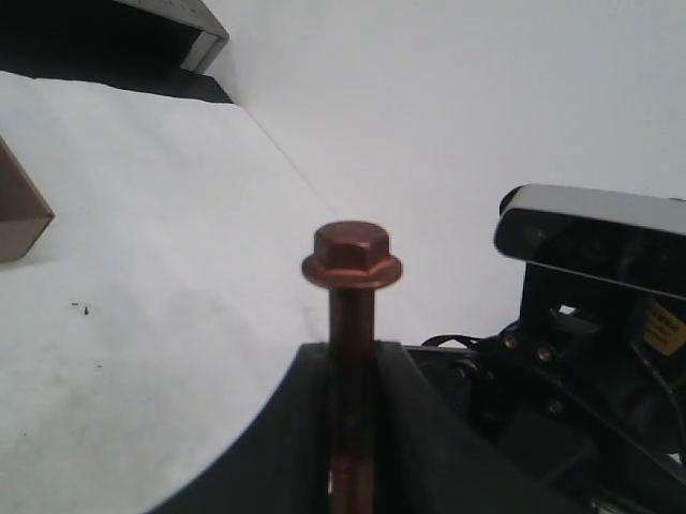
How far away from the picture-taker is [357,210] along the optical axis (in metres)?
0.798

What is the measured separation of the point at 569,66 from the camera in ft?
2.080

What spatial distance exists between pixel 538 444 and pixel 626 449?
0.081ft

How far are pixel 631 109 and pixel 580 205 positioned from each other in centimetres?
53.0

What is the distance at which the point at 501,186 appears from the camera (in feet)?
2.290

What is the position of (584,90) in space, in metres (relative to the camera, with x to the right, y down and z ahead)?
(0.298, -0.177, 0.632)

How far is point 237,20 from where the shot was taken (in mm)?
821

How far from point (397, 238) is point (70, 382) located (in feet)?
1.671

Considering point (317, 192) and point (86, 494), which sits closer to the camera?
point (86, 494)

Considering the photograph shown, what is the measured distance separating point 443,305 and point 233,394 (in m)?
0.401

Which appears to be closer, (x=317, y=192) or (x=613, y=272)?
(x=613, y=272)

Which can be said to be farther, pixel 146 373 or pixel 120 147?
pixel 120 147

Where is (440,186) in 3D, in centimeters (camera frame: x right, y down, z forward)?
(14.7, -7.2, 73.4)

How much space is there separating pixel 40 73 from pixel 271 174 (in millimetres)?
327

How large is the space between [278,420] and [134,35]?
74.9 centimetres

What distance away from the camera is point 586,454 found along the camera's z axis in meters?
0.153

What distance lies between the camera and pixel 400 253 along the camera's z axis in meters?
0.781

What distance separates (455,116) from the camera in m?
0.705

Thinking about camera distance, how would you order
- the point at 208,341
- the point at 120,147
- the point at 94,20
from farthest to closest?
1. the point at 94,20
2. the point at 120,147
3. the point at 208,341

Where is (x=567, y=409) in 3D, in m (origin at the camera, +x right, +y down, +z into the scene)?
(0.073, 0.054, 0.167)

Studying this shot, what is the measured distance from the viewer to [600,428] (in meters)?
0.161

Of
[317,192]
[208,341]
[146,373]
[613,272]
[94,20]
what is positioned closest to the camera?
[613,272]

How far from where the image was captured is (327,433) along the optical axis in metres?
0.103
